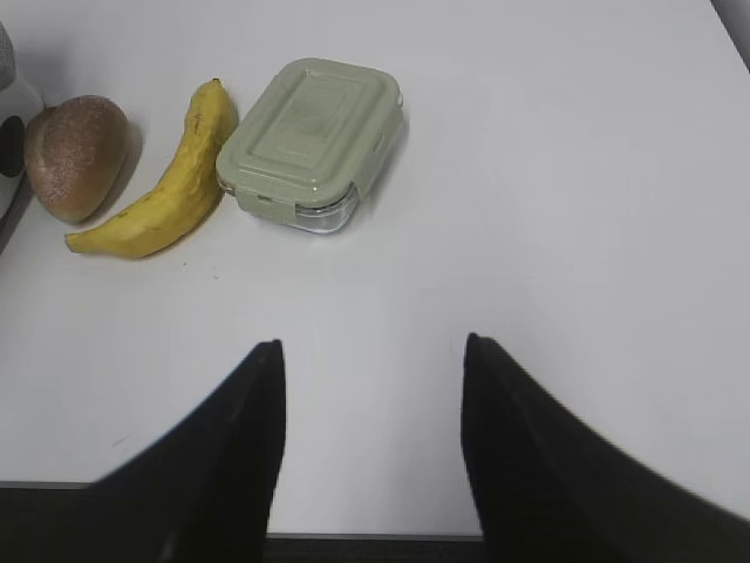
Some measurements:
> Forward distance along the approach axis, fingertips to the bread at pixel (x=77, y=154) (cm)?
Ignoring sideways offset, the bread at pixel (x=77, y=154) is ahead of the fingertips along the gripper's pointing direction by 32 centimetres.
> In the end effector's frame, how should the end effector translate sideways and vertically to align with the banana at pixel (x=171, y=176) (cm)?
In the gripper's own frame, pointing the fingers straight at the banana at pixel (x=171, y=176) calls for a shift of 14 centimetres to the left and 5 centimetres down.
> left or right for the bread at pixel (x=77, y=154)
To grasp the bread at pixel (x=77, y=154), the jaws have to slide left.
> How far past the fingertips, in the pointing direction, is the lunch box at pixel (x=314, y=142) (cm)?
In the gripper's forward direction, the gap from the tips to the lunch box at pixel (x=314, y=142) measures 30 centimetres.
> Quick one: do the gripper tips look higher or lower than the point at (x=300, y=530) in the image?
In the image, the gripper tips appear higher than the point at (x=300, y=530).
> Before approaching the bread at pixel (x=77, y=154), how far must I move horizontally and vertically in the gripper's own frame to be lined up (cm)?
The alignment correction needed for the bread at pixel (x=77, y=154) in the end effector's frame is 21 centimetres to the left and 3 centimetres down.
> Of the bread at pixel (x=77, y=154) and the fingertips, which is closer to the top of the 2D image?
The bread at pixel (x=77, y=154) is nearer the top of the 2D image than the fingertips.
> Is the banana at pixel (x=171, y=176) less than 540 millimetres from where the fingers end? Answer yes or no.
Yes
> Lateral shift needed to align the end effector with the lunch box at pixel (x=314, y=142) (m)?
The TCP must translate sideways to align with the lunch box at pixel (x=314, y=142), by 0.03 metres to the left.
